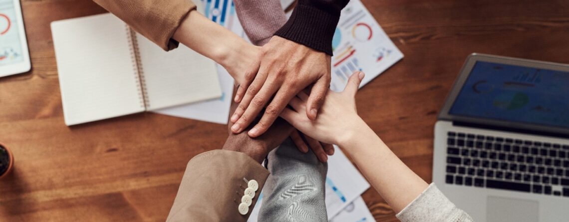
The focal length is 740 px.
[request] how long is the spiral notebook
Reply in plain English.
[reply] Probably 0.31 m.
